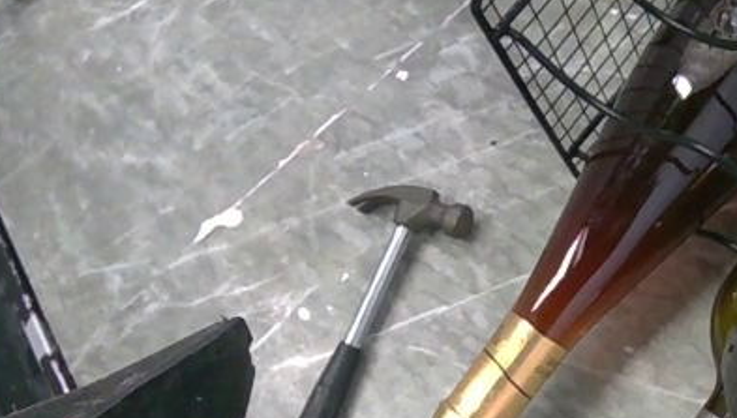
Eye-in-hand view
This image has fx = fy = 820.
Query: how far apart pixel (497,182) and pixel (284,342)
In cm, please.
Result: 14.0cm
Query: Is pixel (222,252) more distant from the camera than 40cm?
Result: yes
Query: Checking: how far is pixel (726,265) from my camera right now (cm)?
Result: 34.4cm
